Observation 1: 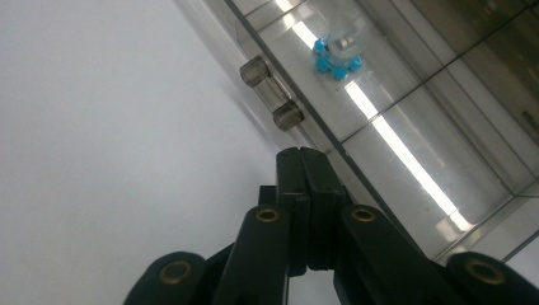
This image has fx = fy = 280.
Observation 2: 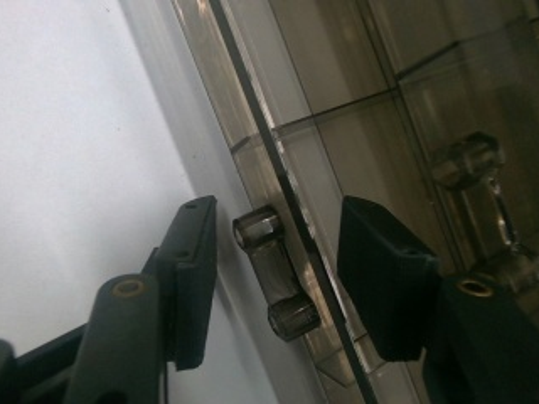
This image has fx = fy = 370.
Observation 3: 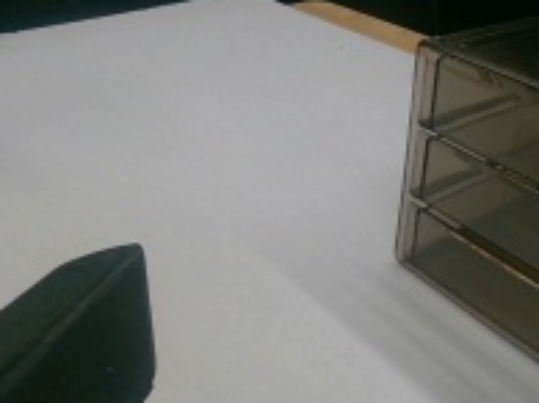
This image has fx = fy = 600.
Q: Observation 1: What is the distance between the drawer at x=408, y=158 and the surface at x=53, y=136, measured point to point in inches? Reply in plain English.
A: Best guess: 6.8 inches.
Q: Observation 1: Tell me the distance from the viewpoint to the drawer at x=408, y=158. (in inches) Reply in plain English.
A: 5.5 inches or so.
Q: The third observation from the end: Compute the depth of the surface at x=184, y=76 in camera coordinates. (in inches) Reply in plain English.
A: Its depth is about 5.4 inches.
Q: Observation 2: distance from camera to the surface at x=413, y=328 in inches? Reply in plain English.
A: Estimated at 2.7 inches.
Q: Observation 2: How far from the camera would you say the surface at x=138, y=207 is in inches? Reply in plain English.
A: Estimated at 4.1 inches.
